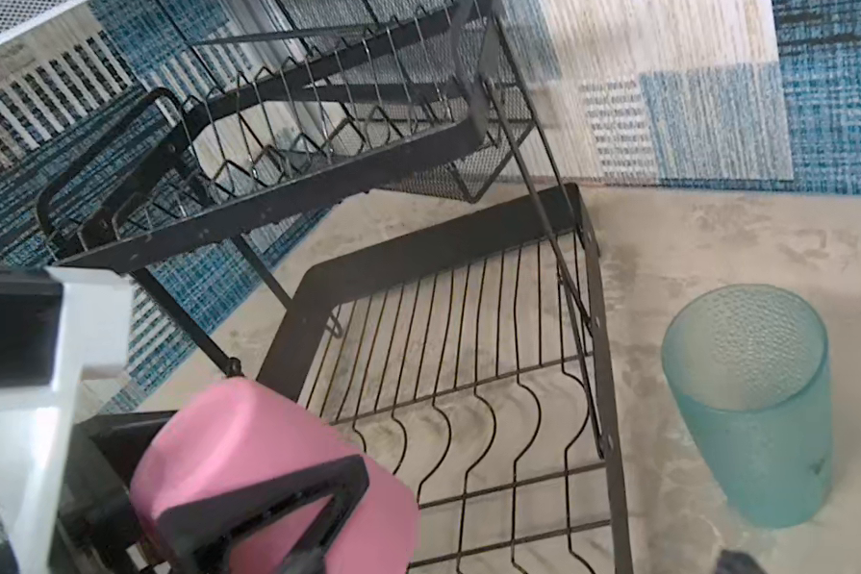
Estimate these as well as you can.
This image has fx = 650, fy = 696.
[INFO] the frosted teal cup at (x=782, y=408) longest visible dimension: 12.4 cm
[INFO] point-to-point distance the frosted teal cup at (x=782, y=408)–the pink cup at (x=243, y=436): 22.8 cm
[INFO] gripper opening for the frosted teal cup at (x=782, y=408): 6.9 cm
[INFO] camera-to-frosted teal cup at (x=782, y=408) distance: 29.4 cm
